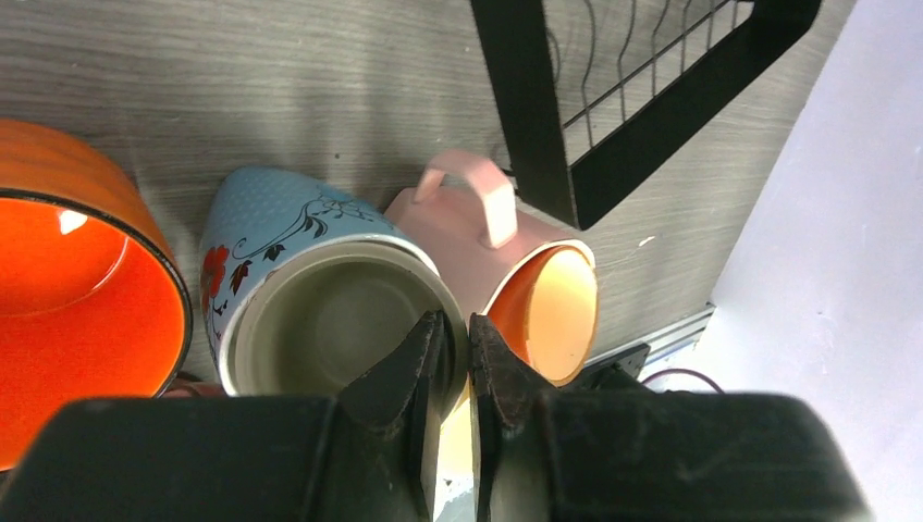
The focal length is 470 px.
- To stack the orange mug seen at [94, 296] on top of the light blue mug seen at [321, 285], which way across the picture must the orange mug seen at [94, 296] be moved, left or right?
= right
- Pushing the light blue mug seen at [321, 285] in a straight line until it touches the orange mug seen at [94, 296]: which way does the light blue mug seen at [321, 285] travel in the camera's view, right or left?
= left
